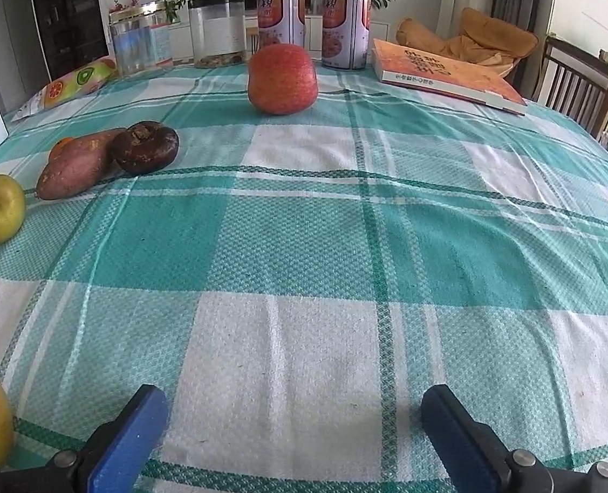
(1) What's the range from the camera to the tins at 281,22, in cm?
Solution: Around 36.8 cm.
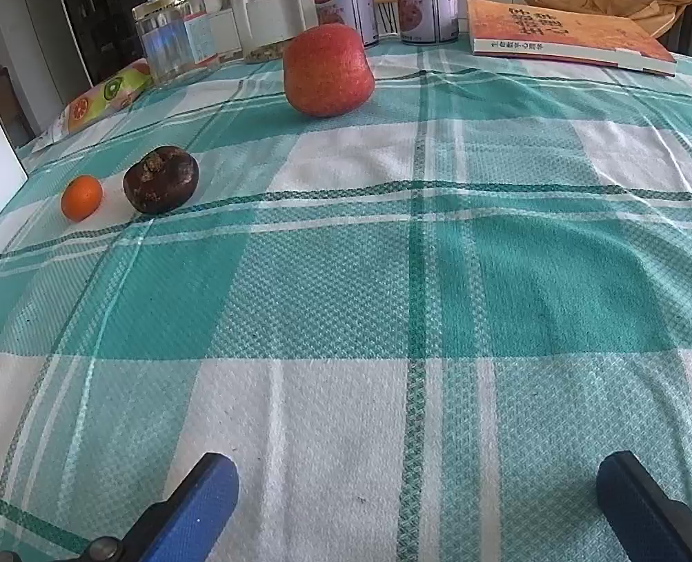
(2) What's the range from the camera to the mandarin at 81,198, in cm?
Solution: Around 26.0 cm.
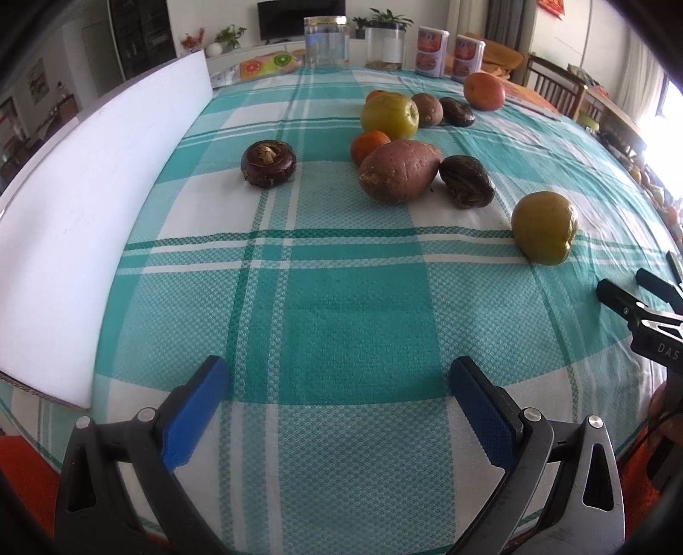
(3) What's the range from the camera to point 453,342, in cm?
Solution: Around 11.4 cm.
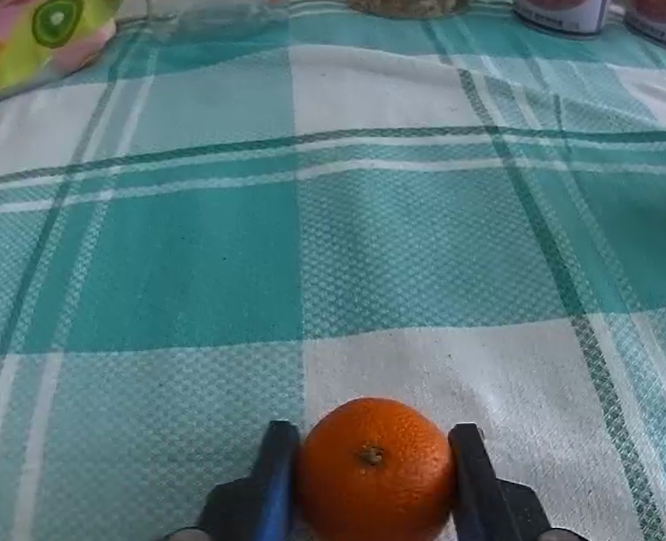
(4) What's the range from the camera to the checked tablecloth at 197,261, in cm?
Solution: Around 17.2 cm.
